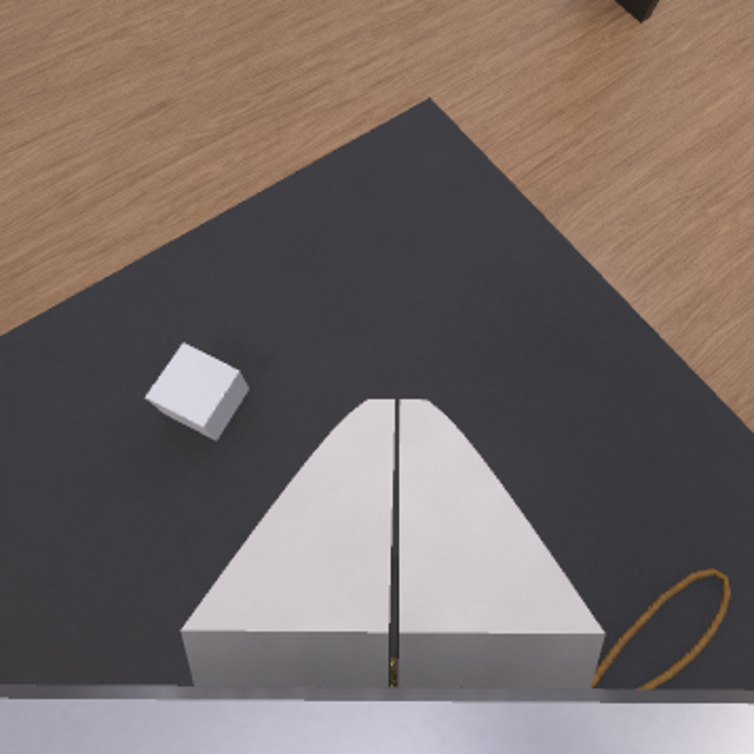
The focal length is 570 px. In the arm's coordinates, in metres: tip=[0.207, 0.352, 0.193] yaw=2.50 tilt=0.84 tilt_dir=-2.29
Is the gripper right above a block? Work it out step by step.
Block: pixel (199, 391)
Going straight down, the gripper lands at: (359, 522)
Error right in the image: about -0.098 m
Error up in the image: about 0.071 m
Image right, in the arm's axes = (cos(yaw), sin(yaw)) = (cos(2.50), sin(2.50)) = (-0.801, 0.598)
Image up, in the arm's axes = (-sin(yaw), cos(yaw)) = (-0.598, -0.801)
Move = error right * image right + error up * image up = -0.098 * (-0.801, 0.598) + 0.071 * (-0.598, -0.801) = (0.036, -0.115) m
Goal = tip + move = (0.207, 0.352) + (0.036, -0.115) = (0.243, 0.237) m
Distance to move = sqrt(0.036^2 + (-0.115)^2) = 0.121 m
Lined up (within 0.02 m)? 0.121 >= 0.02, so no
